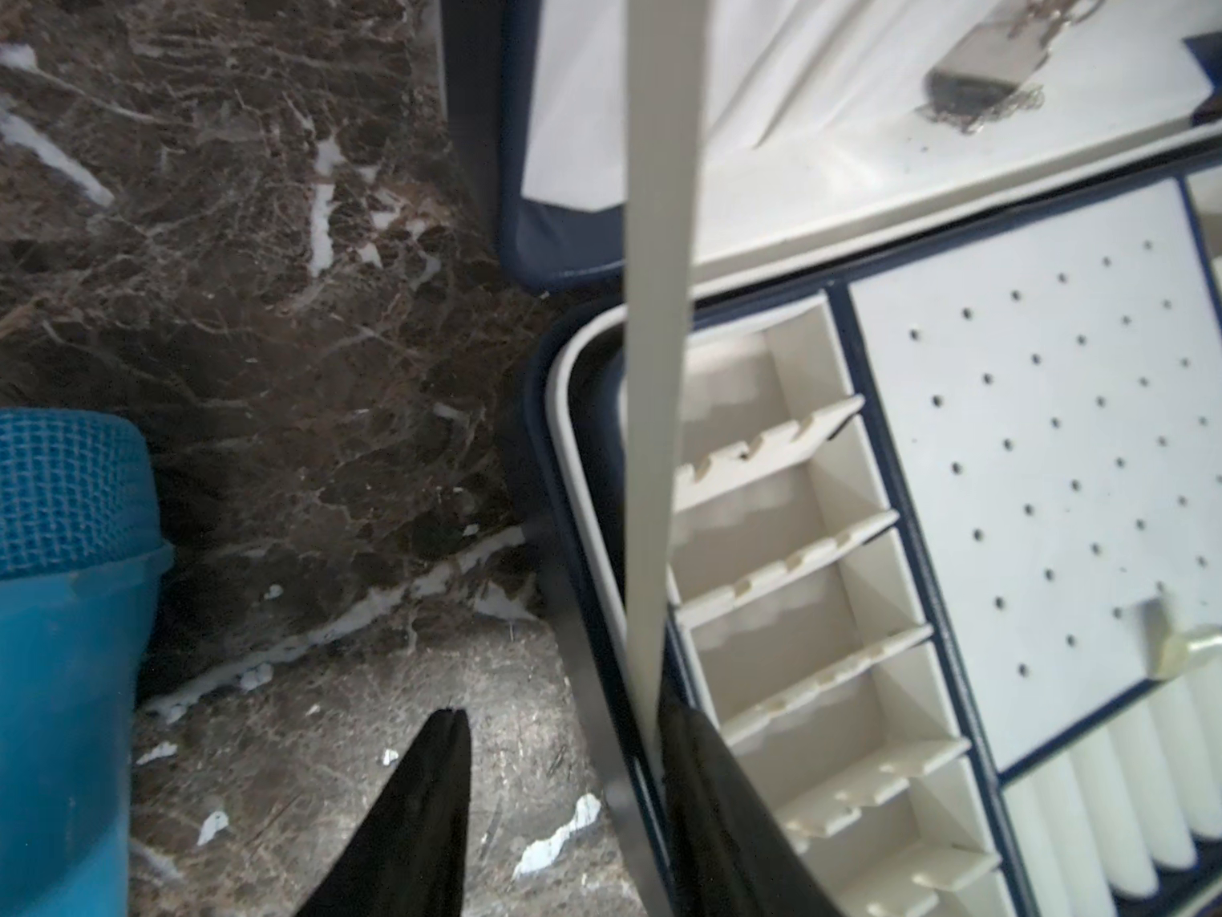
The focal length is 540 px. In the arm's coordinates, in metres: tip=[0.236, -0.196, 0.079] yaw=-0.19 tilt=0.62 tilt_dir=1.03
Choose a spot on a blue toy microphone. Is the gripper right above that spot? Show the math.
Blue toy microphone: pixel (13, 556)
Where the gripper would land: (510, 632)
Error right in the picture ≈ -0.098 m
Error up in the picture ≈ 0.029 m
Picture right, in the arm's axes = (cos(yaw), sin(yaw)) = (cos(-0.19), sin(-0.19)) = (0.982, -0.189)
Picture up, in the arm's axes = (-sin(yaw), cos(yaw)) = (0.189, 0.982)
Move = error right × picture right + error up × picture up = -0.098 × (0.982, -0.189) + 0.029 × (0.189, 0.982) = (-0.091, 0.047) m
New position = tip + move = (0.236, -0.196) + (-0.091, 0.047) = (0.145, -0.149) m
Distance to move = √((-0.091)² + 0.047²) = 0.102 m
Lined up (within 0.02 m)? 0.102 ≥ 0.02, so no
